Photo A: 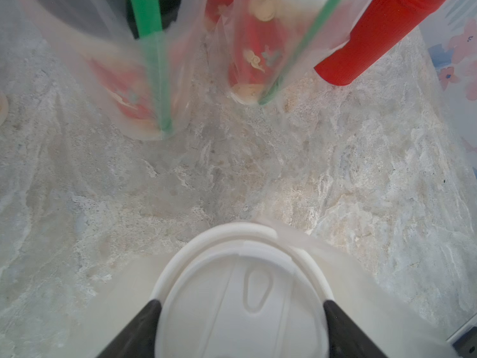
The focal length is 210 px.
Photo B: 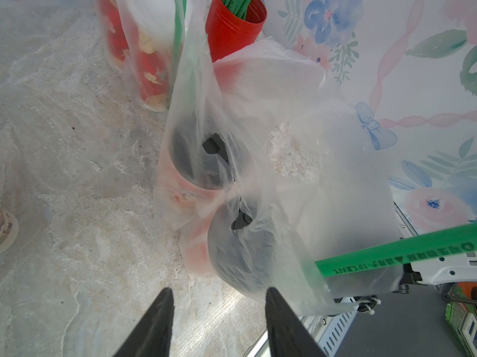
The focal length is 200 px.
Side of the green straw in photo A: right.
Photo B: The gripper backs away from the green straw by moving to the left.
